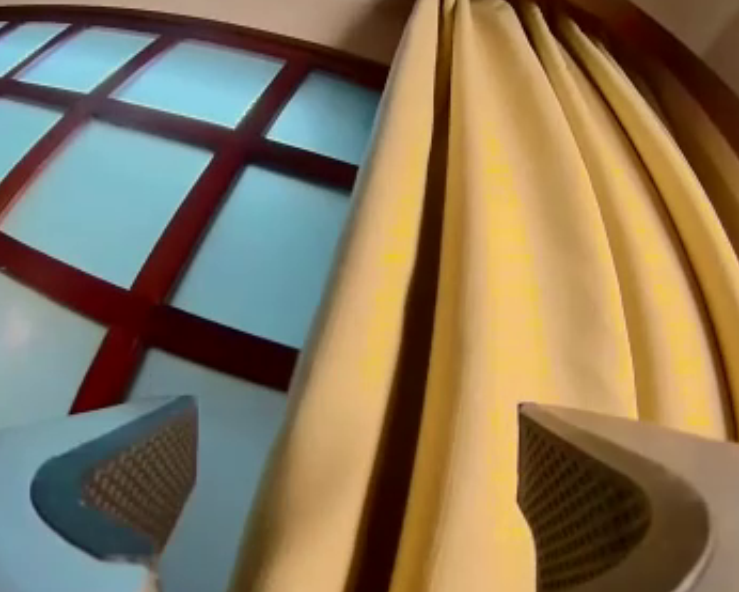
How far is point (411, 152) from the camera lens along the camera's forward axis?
0.22m

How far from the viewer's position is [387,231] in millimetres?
184

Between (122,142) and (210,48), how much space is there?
275 millimetres

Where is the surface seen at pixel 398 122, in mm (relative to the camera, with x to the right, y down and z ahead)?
(25, -140, 237)

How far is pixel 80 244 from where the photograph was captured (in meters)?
0.29

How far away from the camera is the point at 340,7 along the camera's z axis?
0.58m

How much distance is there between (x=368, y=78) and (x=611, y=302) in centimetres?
54.2

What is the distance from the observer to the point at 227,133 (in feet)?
1.28

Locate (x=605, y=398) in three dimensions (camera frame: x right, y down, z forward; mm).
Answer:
(135, 63, 163)

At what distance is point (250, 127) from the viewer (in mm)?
405

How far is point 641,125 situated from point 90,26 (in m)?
1.03

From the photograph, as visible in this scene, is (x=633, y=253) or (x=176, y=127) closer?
(x=633, y=253)

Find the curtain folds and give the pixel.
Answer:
[526,227]

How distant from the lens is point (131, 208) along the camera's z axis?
0.32m

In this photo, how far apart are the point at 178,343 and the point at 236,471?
0.429ft

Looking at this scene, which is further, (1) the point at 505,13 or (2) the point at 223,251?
(1) the point at 505,13

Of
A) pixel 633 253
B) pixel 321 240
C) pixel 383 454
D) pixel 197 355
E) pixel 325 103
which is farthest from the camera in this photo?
pixel 325 103

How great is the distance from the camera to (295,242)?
14.33 inches
